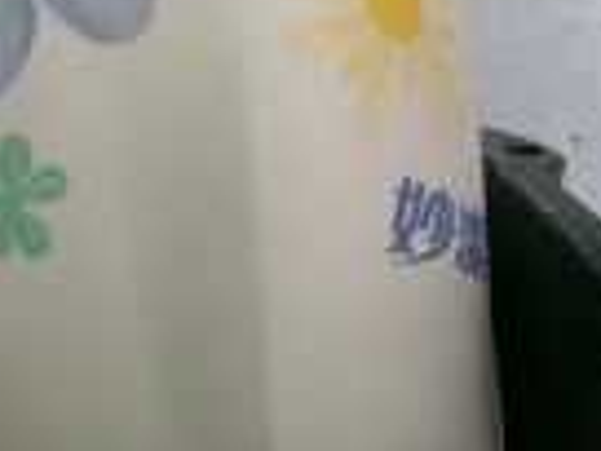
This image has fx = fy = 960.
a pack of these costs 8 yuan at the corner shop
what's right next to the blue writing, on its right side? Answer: a dark, blackish piece
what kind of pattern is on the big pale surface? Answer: it has painted-looking flowers in yellow, green and bluish purple.
How far away does the surface at (523, 382) sit from the point where this was shot? Answer in mm. Answer: 89
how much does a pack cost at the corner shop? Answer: 8 yuan
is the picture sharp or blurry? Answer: pretty blurry and soft
